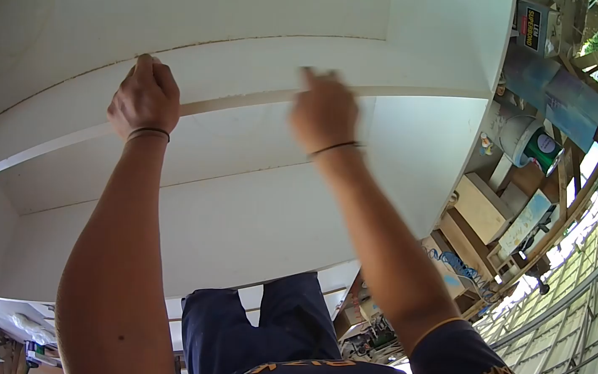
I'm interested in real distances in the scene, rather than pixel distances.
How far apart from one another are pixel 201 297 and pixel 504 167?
2021 mm

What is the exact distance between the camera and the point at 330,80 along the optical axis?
0.964 feet

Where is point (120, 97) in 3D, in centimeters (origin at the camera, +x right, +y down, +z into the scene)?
(-20.6, -10.2, 23.5)

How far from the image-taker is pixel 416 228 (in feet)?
2.627

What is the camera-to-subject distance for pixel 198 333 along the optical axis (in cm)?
46.6

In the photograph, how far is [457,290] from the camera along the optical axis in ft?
5.626

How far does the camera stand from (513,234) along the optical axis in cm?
119.9

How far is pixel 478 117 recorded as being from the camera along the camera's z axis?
0.502 metres

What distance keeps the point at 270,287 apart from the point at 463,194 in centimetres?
162.4

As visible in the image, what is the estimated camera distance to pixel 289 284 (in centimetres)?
62.6

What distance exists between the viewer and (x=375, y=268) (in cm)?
26.6

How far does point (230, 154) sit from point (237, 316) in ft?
1.928

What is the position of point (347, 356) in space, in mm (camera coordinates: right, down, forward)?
(918, 3231, 4121)

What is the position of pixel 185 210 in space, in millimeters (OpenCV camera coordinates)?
(-361, 75, 771)

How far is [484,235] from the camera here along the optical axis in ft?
4.816

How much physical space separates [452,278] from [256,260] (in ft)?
5.663

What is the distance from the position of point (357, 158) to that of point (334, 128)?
0.136ft

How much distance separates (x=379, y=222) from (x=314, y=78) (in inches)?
7.23
